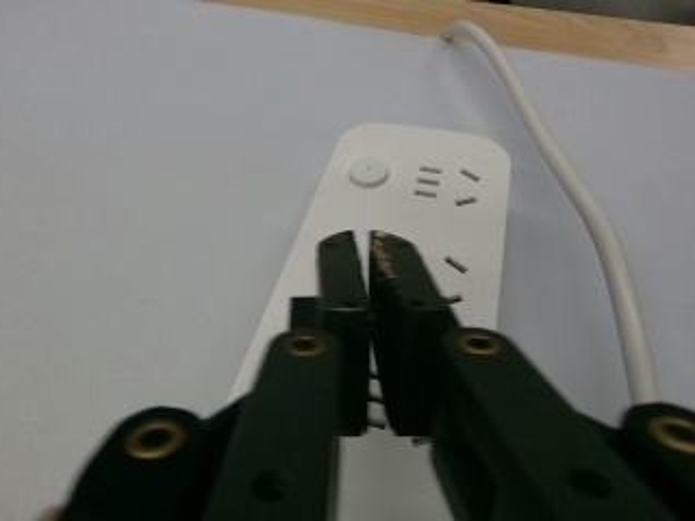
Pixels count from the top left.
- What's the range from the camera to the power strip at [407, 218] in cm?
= 16.4
